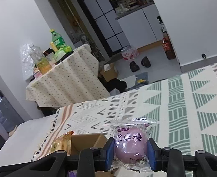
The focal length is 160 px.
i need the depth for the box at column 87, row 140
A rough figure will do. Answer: 0.4 m
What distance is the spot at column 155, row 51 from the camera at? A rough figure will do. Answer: 2.4 m
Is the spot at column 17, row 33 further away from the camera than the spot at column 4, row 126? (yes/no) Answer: No
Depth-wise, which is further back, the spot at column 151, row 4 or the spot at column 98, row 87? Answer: The spot at column 151, row 4
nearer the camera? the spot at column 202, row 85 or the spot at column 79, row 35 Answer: The spot at column 202, row 85
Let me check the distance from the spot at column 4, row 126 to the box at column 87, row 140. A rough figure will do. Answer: 2.8 m
